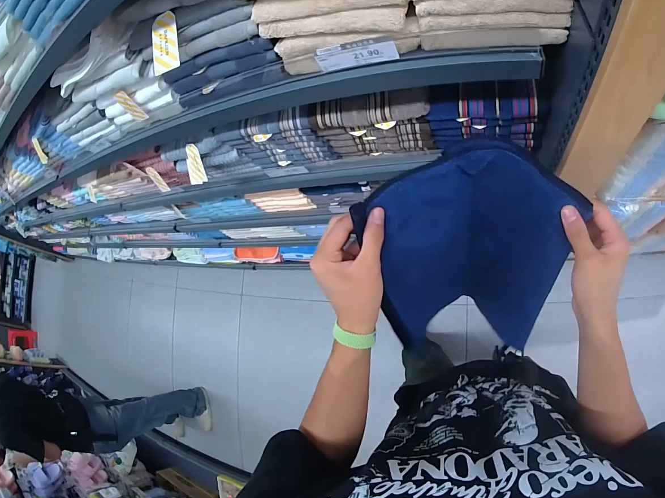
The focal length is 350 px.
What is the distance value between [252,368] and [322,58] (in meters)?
1.692

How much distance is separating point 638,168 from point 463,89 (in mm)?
340

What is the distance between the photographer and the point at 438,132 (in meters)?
0.520

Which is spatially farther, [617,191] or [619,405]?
[617,191]

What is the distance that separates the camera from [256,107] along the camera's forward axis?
535 mm

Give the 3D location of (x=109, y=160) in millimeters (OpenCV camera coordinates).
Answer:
(-567, -198, 708)

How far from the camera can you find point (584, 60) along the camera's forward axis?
245mm

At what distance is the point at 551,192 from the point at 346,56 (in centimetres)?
28.4

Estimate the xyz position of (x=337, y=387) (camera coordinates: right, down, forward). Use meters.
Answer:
(-0.001, 0.157, 0.376)

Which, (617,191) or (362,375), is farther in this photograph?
(617,191)

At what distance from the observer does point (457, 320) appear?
4.414ft

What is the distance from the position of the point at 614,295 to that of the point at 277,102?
1.770ft

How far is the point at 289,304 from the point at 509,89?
145.9 cm

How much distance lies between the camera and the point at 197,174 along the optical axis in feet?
2.224

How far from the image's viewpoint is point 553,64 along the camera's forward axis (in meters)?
0.336

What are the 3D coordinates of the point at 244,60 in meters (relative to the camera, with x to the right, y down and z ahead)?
(-0.132, -0.243, 0.407)

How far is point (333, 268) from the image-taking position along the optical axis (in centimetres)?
35.3

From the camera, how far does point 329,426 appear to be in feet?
1.242

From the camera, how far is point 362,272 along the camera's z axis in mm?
352

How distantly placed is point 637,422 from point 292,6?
2.039 ft
